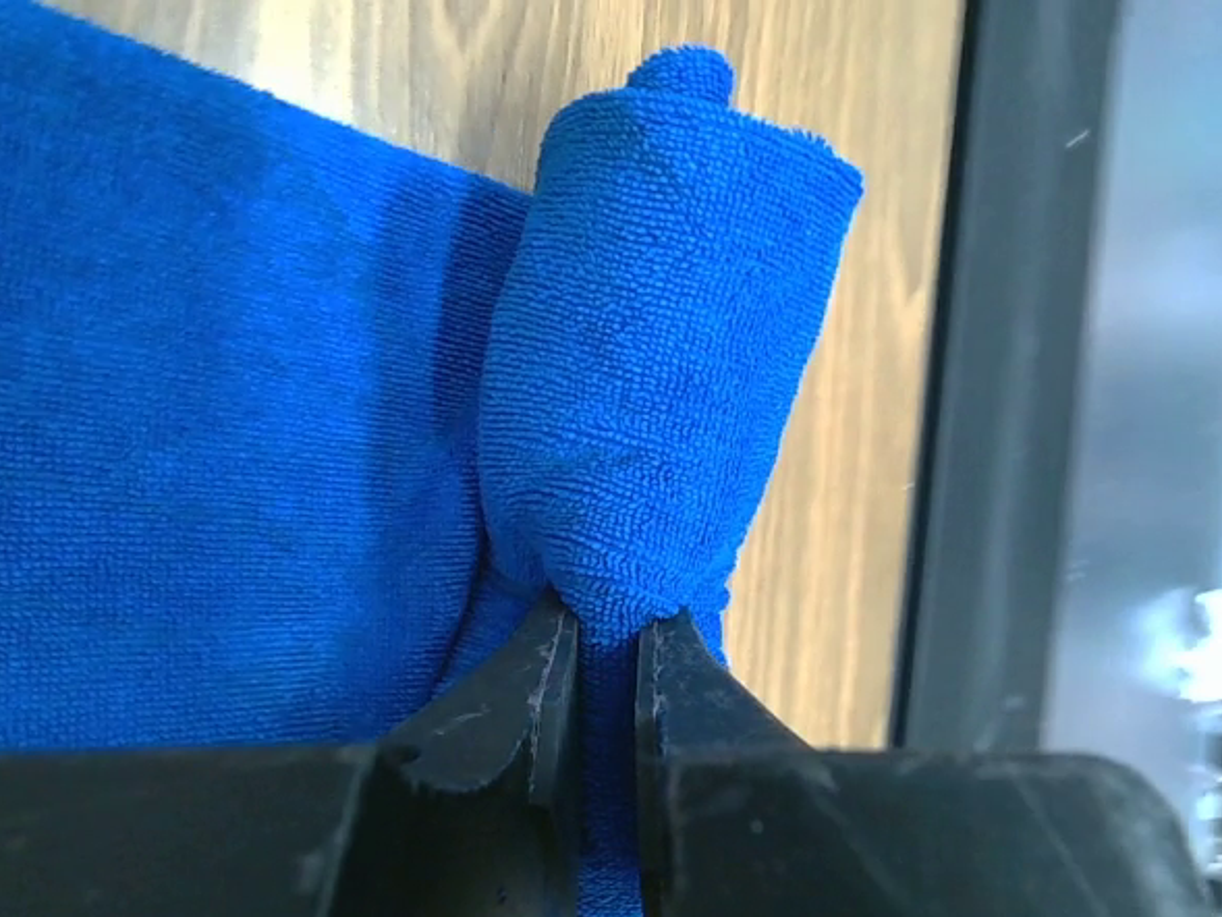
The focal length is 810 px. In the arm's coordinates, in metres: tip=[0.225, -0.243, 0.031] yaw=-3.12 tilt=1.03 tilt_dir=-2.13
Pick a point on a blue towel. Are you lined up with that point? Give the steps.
Blue towel: at (324, 393)
Spot straight below the gripper: (546, 582)
Error right in the picture ~ -0.045 m
Error up in the picture ~ 0.037 m
Picture right, in the arm's axes = (cos(yaw), sin(yaw)) = (cos(-3.12), sin(-3.12)) = (-1.000, -0.022)
Picture up, in the arm's axes = (-sin(yaw), cos(yaw)) = (0.022, -1.000)
Move = error right * picture right + error up * picture up = -0.045 * (-1.000, -0.022) + 0.037 * (0.022, -1.000) = (0.046, -0.036) m
Target = tip + move = (0.225, -0.243) + (0.046, -0.036) = (0.271, -0.279) m
Distance to move = sqrt(0.046**2 + (-0.036)**2) = 0.058 m
Lined up (within 0.02 m)? 0.058 >= 0.02, so no
